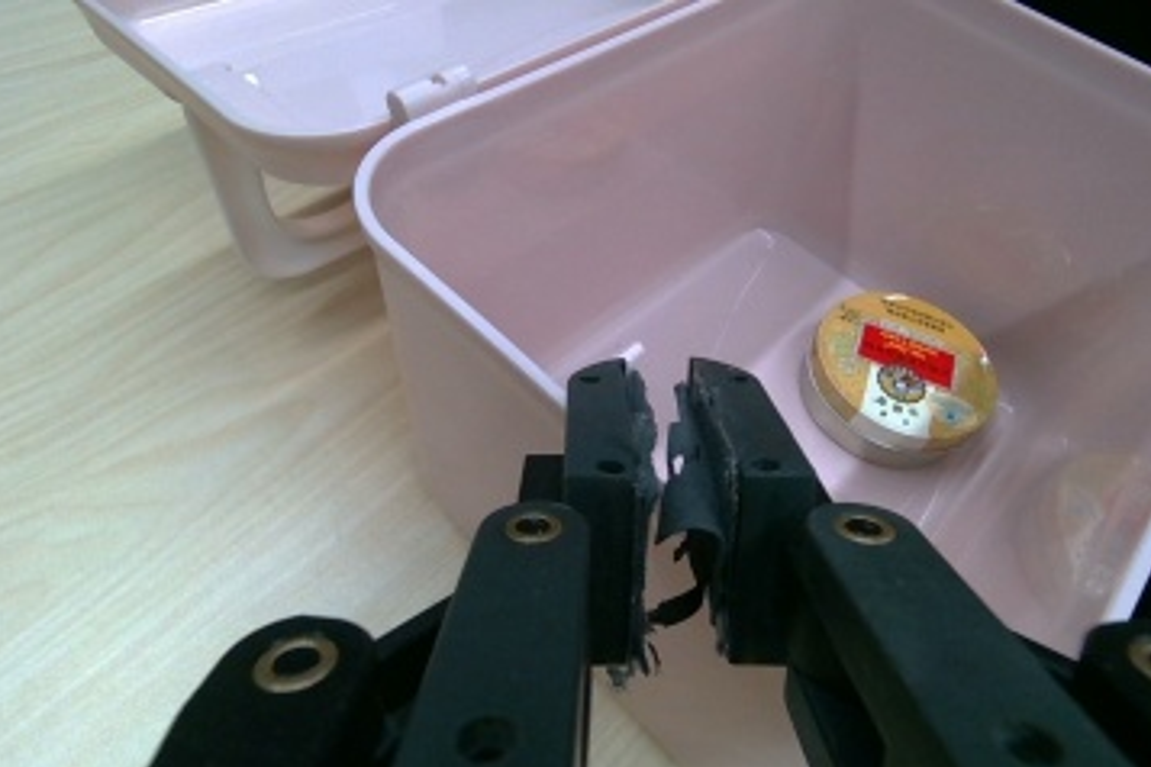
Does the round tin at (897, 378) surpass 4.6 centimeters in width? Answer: Yes
